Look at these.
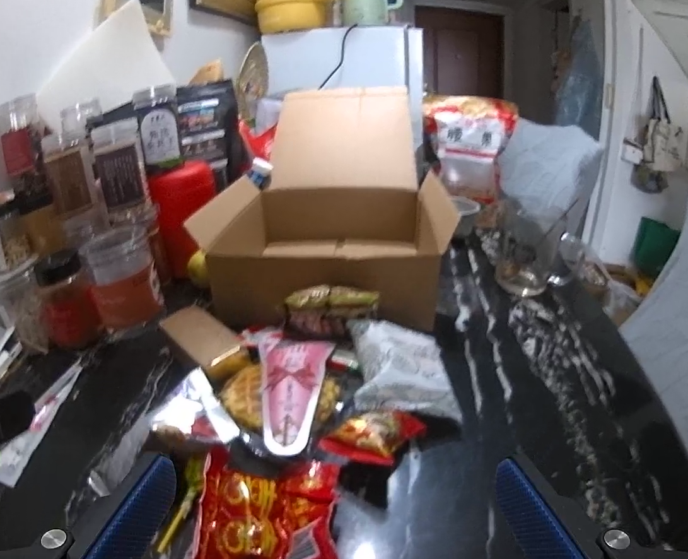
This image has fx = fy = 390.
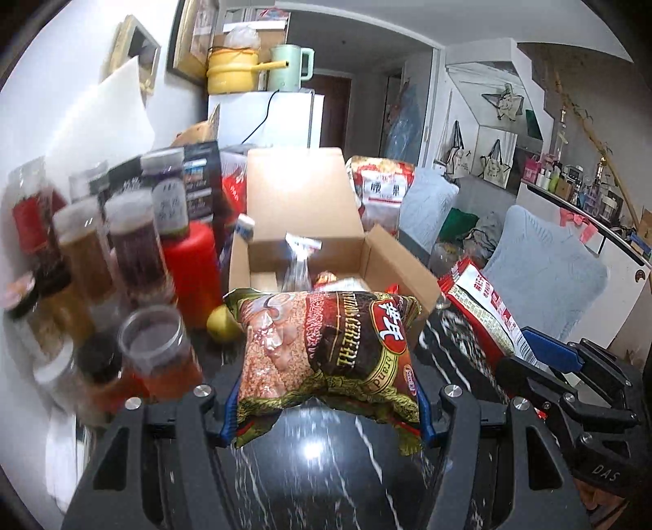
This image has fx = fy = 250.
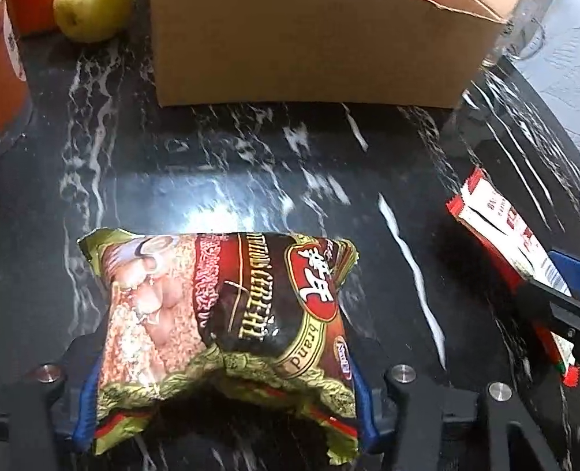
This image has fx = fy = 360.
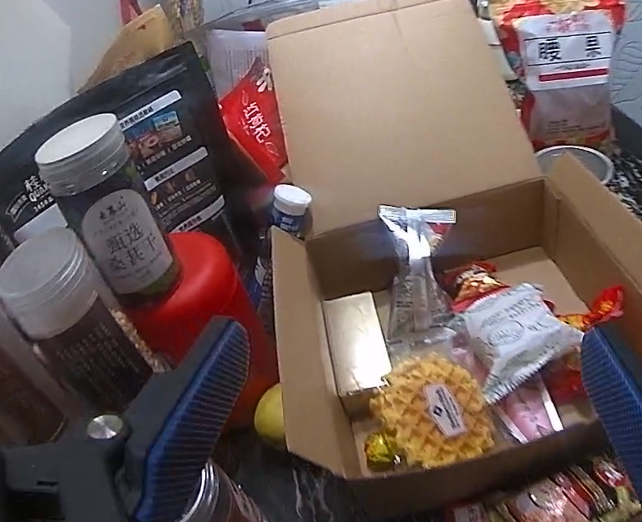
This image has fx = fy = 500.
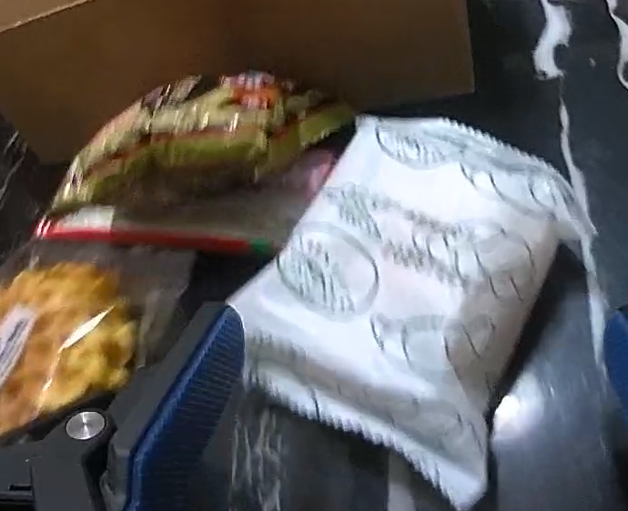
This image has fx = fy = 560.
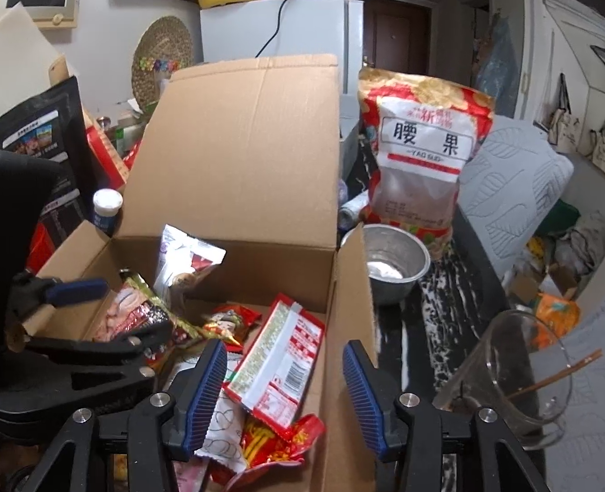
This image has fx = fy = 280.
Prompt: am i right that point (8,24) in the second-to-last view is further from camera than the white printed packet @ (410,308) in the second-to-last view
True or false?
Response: True

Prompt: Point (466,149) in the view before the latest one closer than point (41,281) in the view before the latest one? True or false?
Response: True

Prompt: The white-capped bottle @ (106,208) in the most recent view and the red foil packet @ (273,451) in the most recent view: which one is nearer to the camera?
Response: The red foil packet

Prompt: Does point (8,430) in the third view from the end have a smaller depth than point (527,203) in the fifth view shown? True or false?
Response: False

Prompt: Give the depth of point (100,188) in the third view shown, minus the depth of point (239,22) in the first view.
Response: -93.3 centimetres

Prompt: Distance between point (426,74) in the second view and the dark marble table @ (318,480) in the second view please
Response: 251.8 centimetres

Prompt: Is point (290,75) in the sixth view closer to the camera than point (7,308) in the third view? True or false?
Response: False

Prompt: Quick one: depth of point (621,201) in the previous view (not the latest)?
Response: 16.4 centimetres

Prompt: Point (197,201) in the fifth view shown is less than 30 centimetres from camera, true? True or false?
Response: True

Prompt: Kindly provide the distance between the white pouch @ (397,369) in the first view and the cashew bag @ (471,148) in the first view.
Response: 50.0 centimetres

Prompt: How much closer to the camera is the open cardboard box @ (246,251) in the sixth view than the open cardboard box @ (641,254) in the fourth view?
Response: 6.6 centimetres

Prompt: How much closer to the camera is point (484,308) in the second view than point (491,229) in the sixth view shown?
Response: 32.4 centimetres

